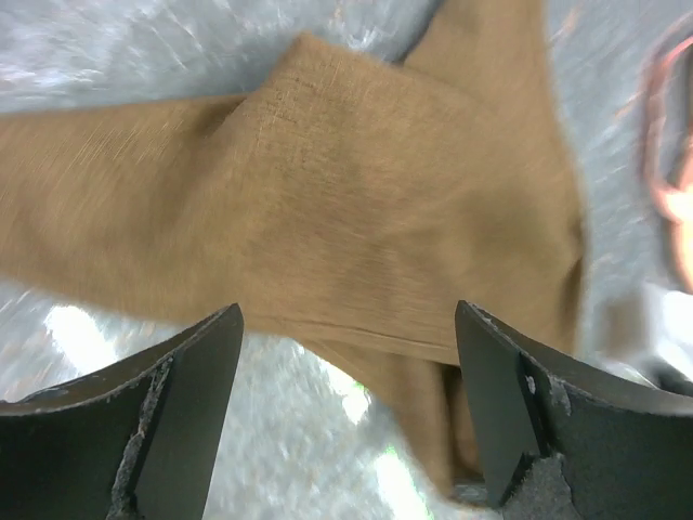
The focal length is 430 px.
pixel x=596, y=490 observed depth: 2.6 in.
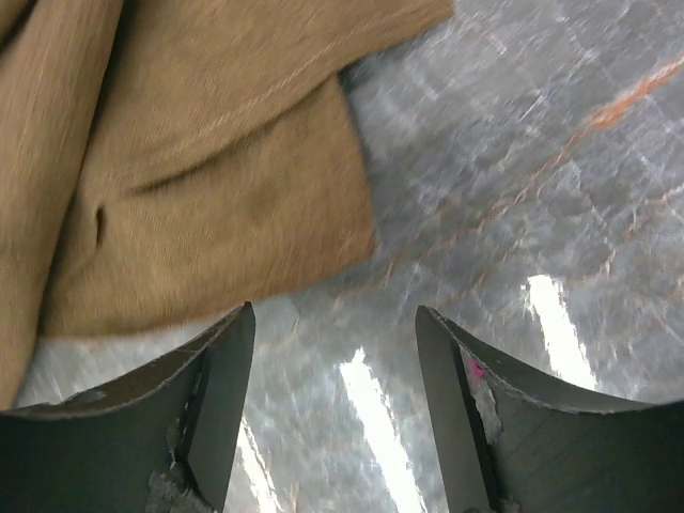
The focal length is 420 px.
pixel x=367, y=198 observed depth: 5.7 in.
